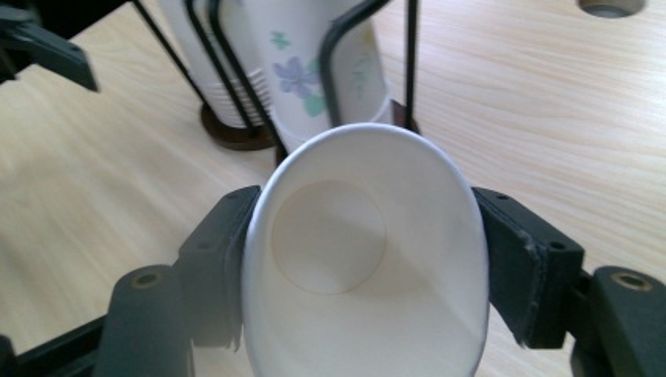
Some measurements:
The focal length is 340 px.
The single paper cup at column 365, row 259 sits 12.2cm from the camera.
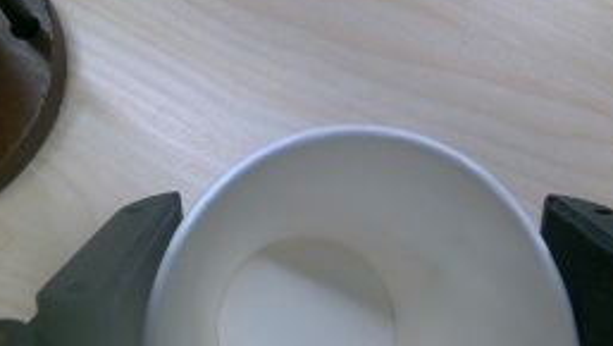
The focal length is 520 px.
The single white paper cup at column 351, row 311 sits 16.0cm from the camera.
